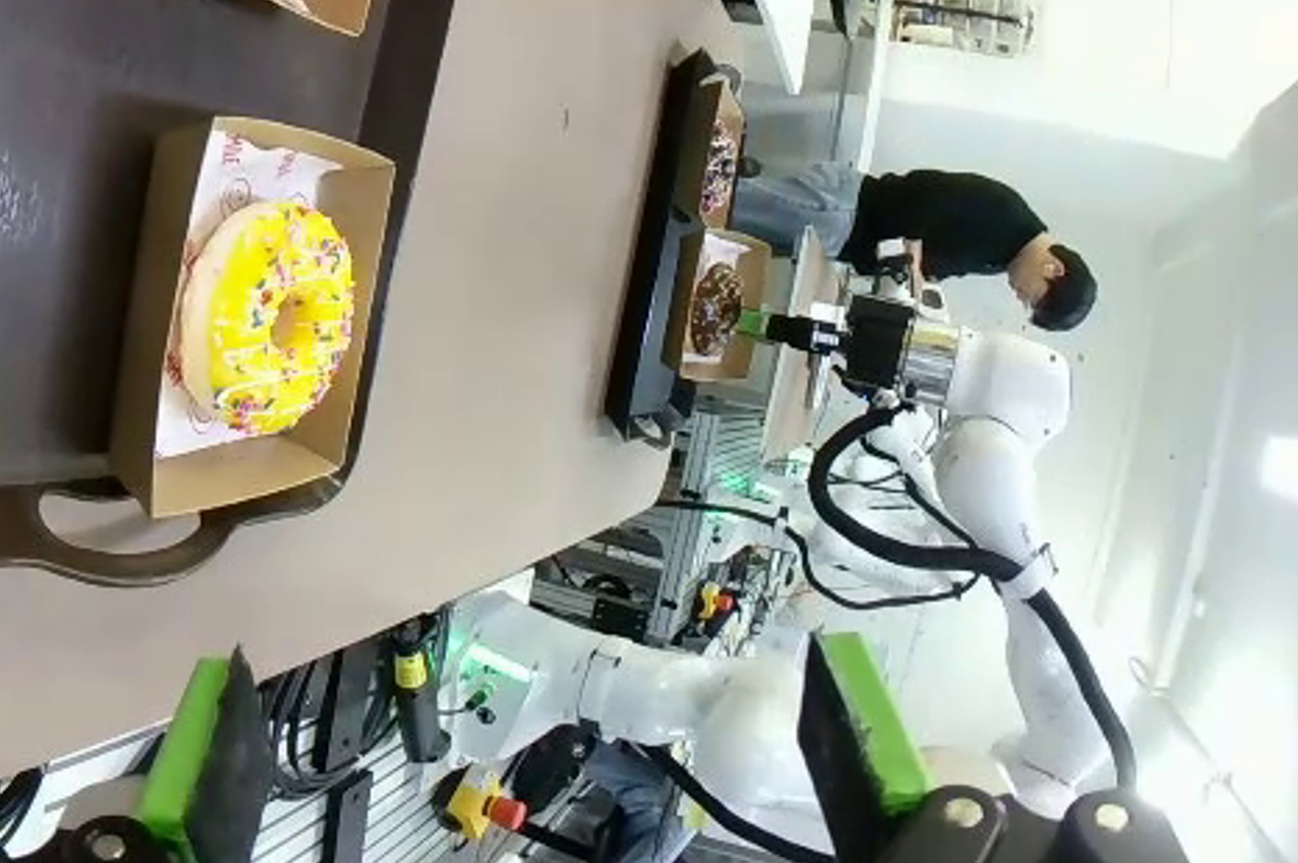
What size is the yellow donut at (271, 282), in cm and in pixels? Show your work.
Real size ≈ 9.3 cm
Edge pixels: (266, 201), (266, 432)
Apparent size = 432 − 201 = 231 px
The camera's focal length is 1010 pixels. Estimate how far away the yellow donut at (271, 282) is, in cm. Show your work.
Distance from the camera = focal length × real size ÷ apparent size = 1010 × 9.3 ÷ 231 = 40.7 cm
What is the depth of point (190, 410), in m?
0.37
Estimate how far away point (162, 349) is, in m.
0.33
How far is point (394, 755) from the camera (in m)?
1.01
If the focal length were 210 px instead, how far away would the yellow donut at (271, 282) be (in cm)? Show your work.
Distance from the camera = focal length × real size ÷ apparent size = 210 × 9.3 ÷ 231 = 8.5 cm
